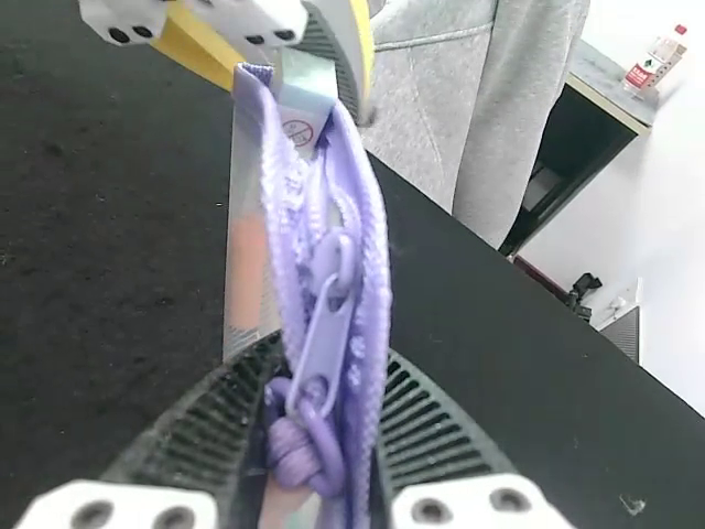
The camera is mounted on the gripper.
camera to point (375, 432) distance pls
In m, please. 0.094 m
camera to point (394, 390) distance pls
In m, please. 0.105 m
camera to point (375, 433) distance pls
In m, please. 0.094 m
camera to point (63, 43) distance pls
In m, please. 0.399 m
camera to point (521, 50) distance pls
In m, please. 0.505 m
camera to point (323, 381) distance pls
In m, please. 0.096 m
